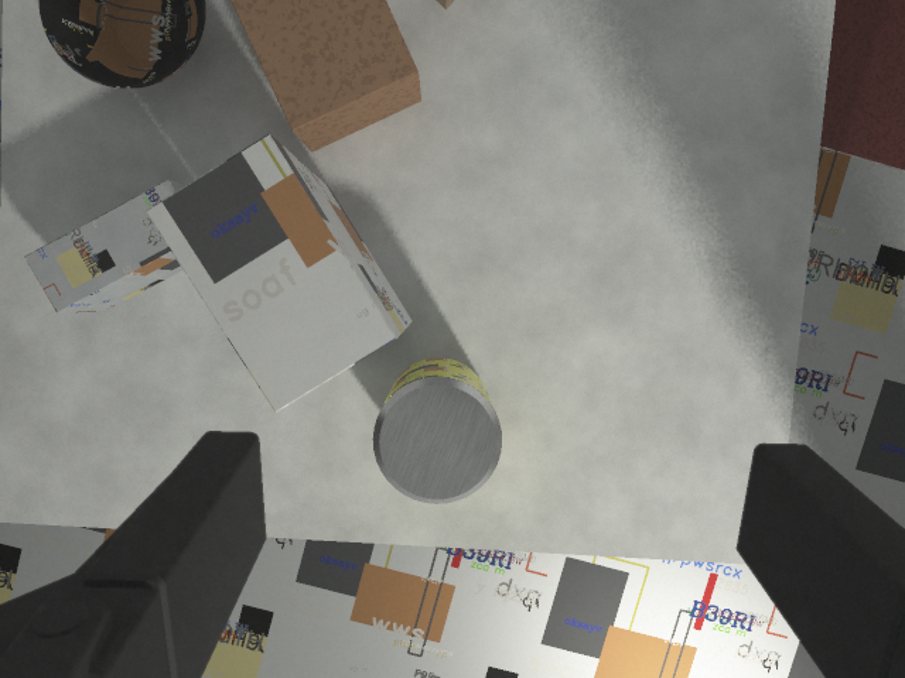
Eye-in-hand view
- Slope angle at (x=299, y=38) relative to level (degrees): 0
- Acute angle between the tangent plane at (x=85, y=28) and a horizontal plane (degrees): 49
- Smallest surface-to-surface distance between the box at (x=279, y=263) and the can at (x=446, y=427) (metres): 0.027
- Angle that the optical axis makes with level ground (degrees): 85
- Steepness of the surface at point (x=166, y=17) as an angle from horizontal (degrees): 0
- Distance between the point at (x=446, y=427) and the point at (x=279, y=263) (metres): 0.131
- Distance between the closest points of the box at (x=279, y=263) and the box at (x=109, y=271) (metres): 0.013
